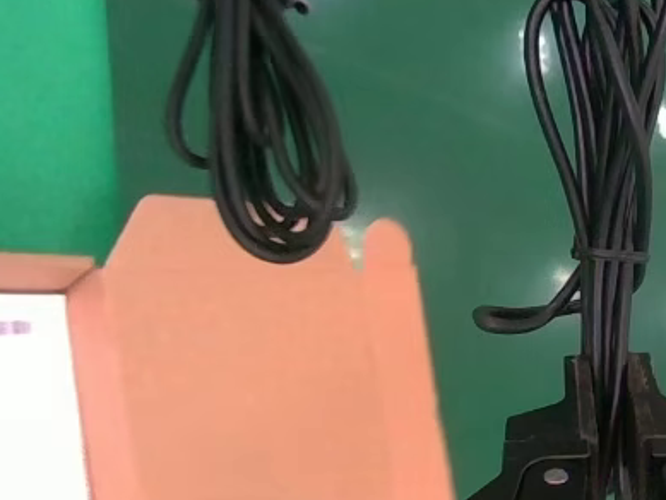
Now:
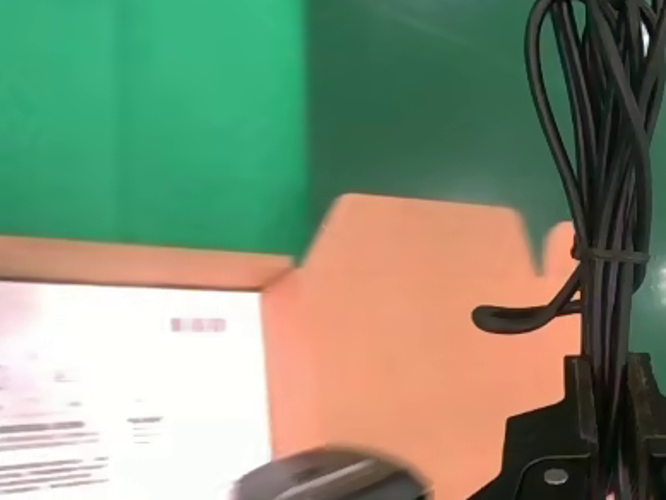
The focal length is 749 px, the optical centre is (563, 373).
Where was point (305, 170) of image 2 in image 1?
[113, 173]
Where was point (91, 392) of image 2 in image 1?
out of view
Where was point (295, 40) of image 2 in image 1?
[100, 47]
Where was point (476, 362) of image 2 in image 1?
[298, 354]
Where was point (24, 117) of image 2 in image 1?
out of view
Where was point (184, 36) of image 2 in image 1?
out of view
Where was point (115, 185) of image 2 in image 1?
out of view
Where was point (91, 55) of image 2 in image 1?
out of view
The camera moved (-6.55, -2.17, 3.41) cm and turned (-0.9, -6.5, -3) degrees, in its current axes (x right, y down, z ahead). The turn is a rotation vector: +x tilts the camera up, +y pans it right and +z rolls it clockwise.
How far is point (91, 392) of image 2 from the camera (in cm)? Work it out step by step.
In image 1: out of view, so can't triangulate
Depth ≈ 39.2 cm
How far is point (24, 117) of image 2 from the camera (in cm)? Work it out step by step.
In image 1: out of view, so can't triangulate
Depth ≈ 39.2 cm
